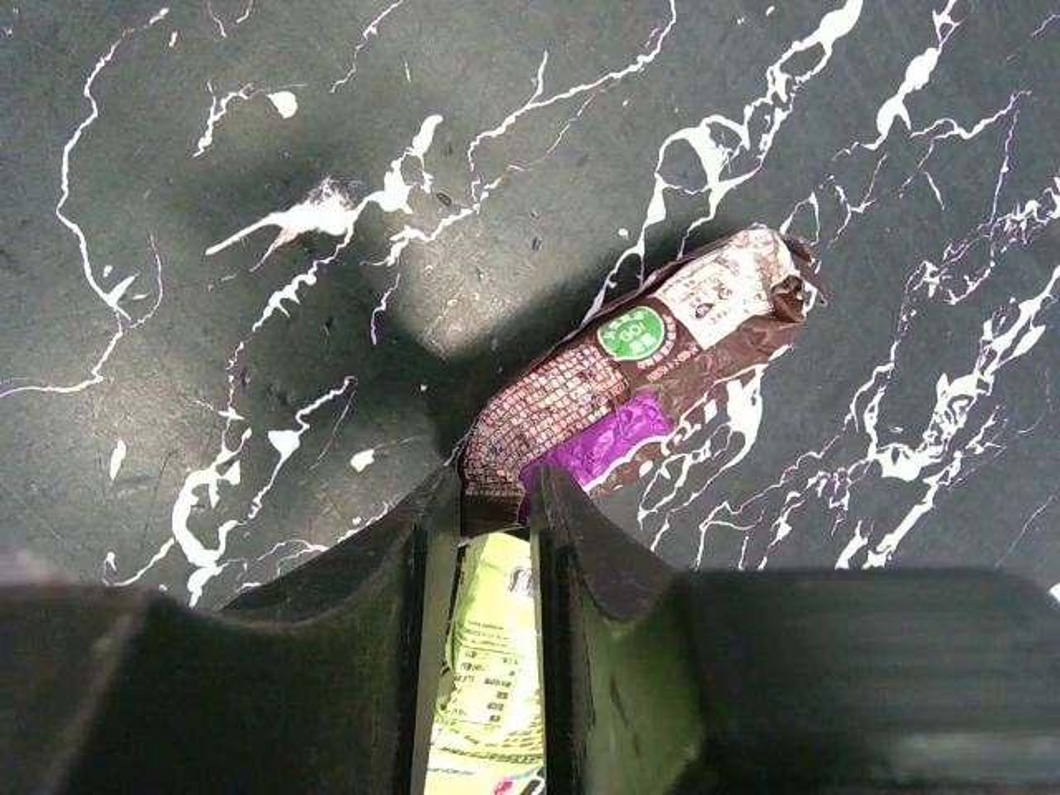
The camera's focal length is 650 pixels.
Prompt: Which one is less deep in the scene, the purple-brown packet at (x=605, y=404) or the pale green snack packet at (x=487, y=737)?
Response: purple-brown packet

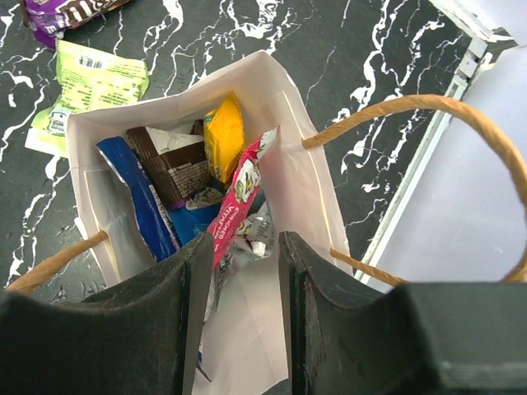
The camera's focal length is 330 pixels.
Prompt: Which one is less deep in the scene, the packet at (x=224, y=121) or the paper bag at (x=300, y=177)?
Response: paper bag

